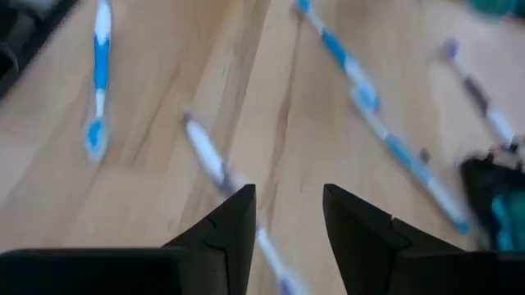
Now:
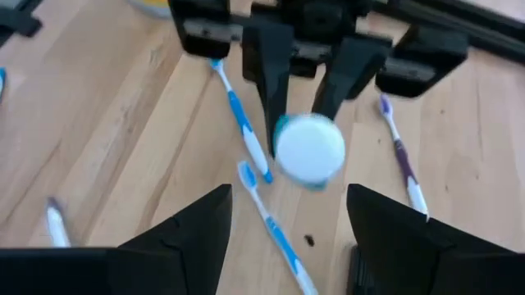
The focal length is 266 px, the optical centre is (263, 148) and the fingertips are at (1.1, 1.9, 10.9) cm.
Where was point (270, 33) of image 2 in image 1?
out of view
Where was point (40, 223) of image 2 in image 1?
[180, 137]
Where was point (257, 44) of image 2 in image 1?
out of view
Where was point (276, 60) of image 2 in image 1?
out of view
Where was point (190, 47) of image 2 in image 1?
out of view
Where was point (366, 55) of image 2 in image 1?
out of view
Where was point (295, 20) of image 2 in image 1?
out of view
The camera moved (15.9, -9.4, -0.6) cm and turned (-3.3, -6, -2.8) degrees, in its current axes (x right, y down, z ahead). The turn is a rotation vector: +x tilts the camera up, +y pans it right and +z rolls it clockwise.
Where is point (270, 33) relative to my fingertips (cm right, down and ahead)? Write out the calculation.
In image 1: out of view, so can't triangulate
Depth ≈ 15.3 cm
Right of the camera = (x - centre x) · depth / focal length = (270 - 263) · 15.3 / 266 = 0.4 cm
Down from the camera = (y - centre y) · depth / focal length = (33 - 148) · 15.3 / 266 = -6.6 cm
Offset = (right, down, depth) - fingertips = (0.4, -6.6, 15.3) - (1.1, 1.9, 10.9) = (-0.7, -8.5, 4.4) cm
Between the fingers? no
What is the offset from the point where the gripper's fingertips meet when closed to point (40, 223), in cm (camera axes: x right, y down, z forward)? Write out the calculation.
In image 1: (180, 137)
Lens distortion: small
Without the rotation = (180, 137) rotated by (3.3, 6, 2.8) degrees = (210, 119)
Parallax in x = 210 - 40 = 170 px
Pixels from centre = 210 - 263 = -53 px
Depth = (focal length · move right - pixels from centre · move ahead) / parallax = (266 · 15.9 - (-53) · (-0.6)) / 170 = (4229.4 - 31.8) / 170 = 4197.6 / 170 = 24.7 cm
Right of the camera ≈ -21.1 cm
Down from the camera ≈ 7.0 cm
Offset = (right, down, depth) - fingertips = (-21.1, 7.0, 24.7) - (1.1, 1.9, 10.9) = (-22.2, 5.1, 13.8) cm
Between the fingers? no
